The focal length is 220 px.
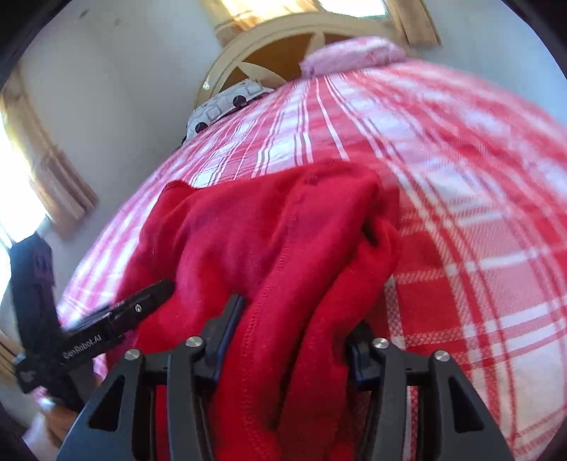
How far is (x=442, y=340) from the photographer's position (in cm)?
6.8

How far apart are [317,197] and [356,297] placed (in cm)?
5.0

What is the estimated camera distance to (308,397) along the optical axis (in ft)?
0.214

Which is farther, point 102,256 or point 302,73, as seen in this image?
point 302,73

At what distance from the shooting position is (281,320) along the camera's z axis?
0.077 metres

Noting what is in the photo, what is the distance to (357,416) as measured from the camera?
0.064 meters

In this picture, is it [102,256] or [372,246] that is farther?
[102,256]

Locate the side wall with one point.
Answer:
(97, 130)

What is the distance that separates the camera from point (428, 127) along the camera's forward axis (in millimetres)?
182

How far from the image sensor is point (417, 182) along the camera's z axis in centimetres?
13.5

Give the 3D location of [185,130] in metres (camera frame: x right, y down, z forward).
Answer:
(-0.790, -0.886, 1.412)

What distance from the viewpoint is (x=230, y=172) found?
0.962 ft

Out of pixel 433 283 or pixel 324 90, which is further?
pixel 324 90

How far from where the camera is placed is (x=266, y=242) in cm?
10.5

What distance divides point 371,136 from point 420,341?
214mm

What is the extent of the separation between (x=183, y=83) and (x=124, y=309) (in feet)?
5.593

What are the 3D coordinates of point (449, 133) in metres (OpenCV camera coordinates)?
(0.176, -0.119, 0.163)

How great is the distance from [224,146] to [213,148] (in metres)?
0.064
